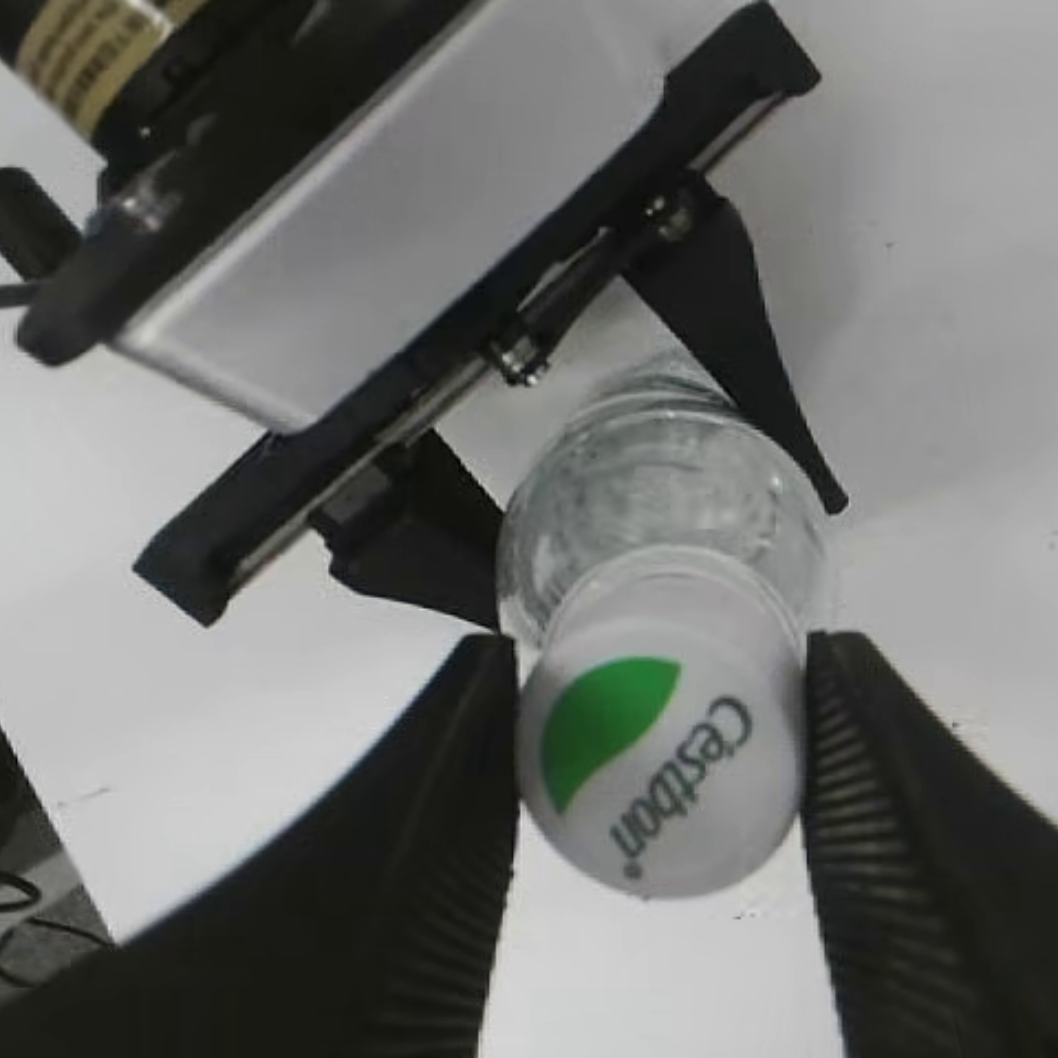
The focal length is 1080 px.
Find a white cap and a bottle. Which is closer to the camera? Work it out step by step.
White cap: pixel (662, 695), depth ≈ 10.9 cm
Bottle: pixel (642, 512), depth ≈ 16.9 cm
Compare the depths: 10.9 < 16.9
Answer: white cap
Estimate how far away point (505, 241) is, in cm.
12.9
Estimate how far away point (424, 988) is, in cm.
7.8
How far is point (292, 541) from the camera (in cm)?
21.9
